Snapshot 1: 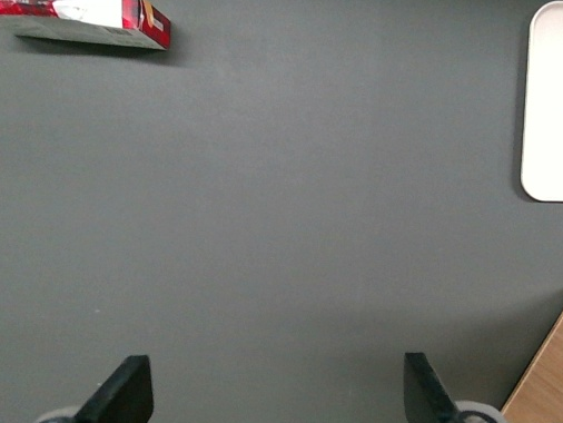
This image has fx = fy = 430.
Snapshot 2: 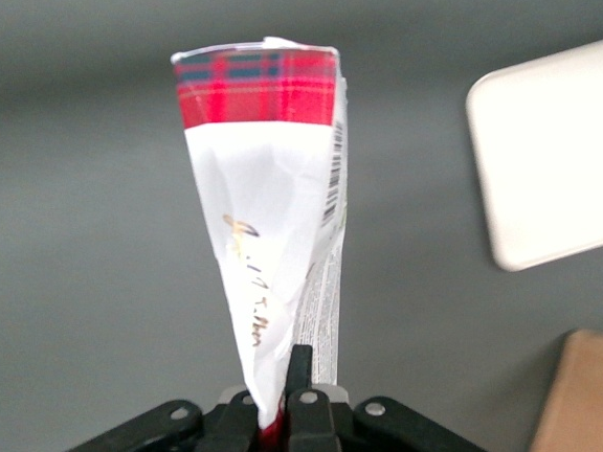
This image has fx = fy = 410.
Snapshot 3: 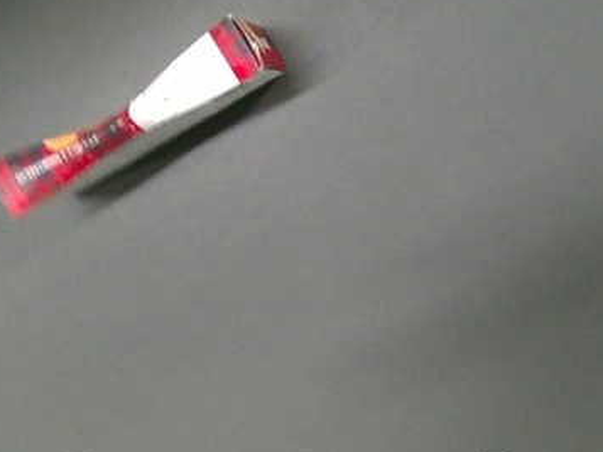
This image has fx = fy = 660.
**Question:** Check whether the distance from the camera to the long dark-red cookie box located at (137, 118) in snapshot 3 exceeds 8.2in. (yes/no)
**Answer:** Yes

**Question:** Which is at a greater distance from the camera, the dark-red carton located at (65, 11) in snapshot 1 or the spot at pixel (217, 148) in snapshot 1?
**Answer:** The spot at pixel (217, 148) in snapshot 1

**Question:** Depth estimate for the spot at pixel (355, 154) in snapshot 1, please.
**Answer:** Roughly 23.2in

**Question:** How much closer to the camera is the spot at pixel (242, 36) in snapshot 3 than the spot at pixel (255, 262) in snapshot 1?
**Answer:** 6.9in

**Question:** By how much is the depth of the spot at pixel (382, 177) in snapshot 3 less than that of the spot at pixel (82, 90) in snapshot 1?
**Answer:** 3.2in

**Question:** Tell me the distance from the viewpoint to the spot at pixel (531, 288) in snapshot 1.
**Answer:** Roughly 23.1in

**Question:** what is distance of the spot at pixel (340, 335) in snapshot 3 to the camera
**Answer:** Roughly 21.7in

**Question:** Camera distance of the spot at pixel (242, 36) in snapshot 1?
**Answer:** Roughly 23.1in

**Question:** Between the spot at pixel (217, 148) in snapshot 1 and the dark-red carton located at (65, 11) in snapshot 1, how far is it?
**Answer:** Roughly 9.1in

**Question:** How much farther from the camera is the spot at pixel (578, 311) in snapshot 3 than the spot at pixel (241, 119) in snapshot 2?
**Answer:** 16.6in

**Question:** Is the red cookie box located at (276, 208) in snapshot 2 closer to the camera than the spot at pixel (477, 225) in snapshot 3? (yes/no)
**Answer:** Yes

